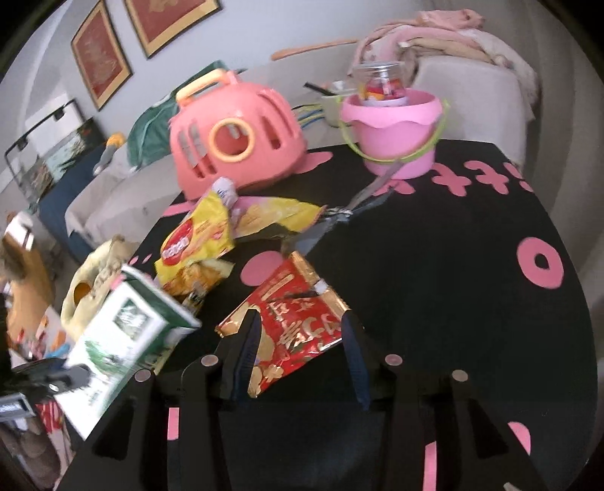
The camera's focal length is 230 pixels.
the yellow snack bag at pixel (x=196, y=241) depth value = 22 centimetres
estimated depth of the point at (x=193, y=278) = 20 centimetres
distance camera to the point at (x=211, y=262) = 21 centimetres
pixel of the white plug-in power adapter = no white plug-in power adapter visible
